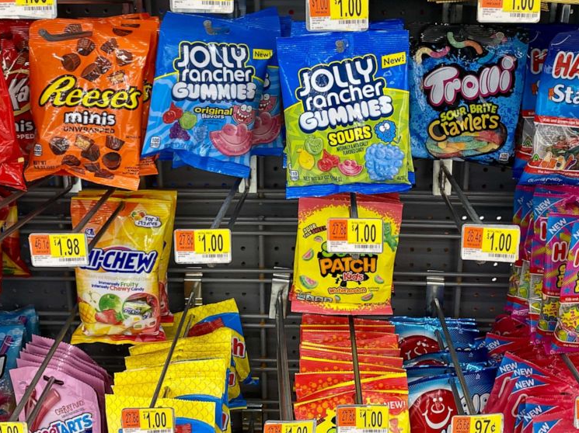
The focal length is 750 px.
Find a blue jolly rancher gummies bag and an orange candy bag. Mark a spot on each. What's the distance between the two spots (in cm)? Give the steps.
Blue jolly rancher gummies bag: pixel (207, 91), depth ≈ 88.2 cm
Orange candy bag: pixel (87, 98), depth ≈ 88.3 cm
Difference across the image ≈ 14.1 cm
Depth difference = 88.3 - 88.2 = 0.1 cm
Total distance = √(difference across the image² + depth difference²) = √(14.1² + 0.1²) = 14.1 cm
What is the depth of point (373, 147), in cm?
84.5
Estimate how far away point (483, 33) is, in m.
0.902
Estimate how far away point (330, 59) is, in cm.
85.3
